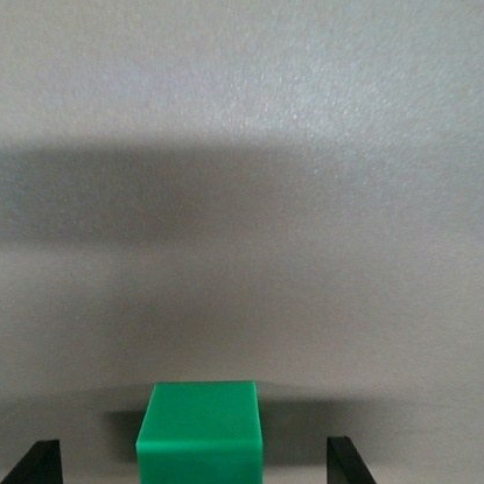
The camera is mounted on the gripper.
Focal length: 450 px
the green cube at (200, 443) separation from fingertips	4 centimeters.
